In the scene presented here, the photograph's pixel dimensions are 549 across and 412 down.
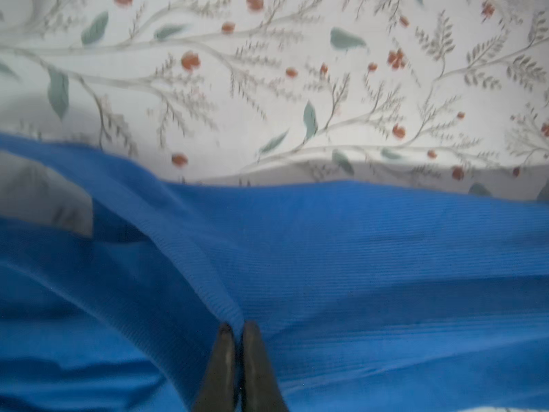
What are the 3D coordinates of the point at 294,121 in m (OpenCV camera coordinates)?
(0.014, -0.063, 0.187)

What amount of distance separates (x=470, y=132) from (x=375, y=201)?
0.395ft

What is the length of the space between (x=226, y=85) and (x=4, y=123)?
0.164m

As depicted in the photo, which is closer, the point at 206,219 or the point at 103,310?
the point at 103,310

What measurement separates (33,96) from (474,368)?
0.354 metres

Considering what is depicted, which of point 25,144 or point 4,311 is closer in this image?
point 4,311

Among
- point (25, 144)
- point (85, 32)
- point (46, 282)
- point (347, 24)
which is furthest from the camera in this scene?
point (347, 24)

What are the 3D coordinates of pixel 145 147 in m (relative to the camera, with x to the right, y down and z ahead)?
(-0.096, -0.041, 0.159)

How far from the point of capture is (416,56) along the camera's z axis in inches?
8.64

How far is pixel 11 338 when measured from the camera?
0.107 meters

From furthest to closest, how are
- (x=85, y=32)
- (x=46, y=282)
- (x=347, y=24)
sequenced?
(x=347, y=24) → (x=85, y=32) → (x=46, y=282)

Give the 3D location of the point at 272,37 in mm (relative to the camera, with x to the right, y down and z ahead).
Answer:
(-3, -132, 194)

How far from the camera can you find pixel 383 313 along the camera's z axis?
148 millimetres

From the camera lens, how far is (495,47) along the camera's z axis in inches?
9.37

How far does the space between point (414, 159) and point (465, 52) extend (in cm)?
11.1

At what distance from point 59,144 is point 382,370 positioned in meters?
0.252

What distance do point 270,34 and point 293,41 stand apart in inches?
0.78

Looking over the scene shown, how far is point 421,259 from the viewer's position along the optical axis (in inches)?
6.73

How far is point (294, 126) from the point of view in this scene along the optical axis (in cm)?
18.6

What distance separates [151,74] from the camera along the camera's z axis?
167mm

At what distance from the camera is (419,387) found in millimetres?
159

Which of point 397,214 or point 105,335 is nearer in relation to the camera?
point 105,335

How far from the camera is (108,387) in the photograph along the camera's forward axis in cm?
11.8
